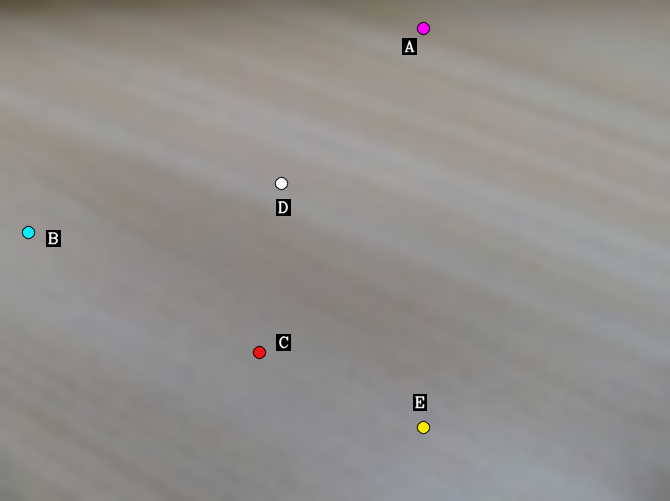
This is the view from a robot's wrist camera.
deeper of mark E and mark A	mark A
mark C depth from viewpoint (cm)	11.6
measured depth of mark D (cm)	13.0
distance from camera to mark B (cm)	12.2
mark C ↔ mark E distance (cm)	2.1
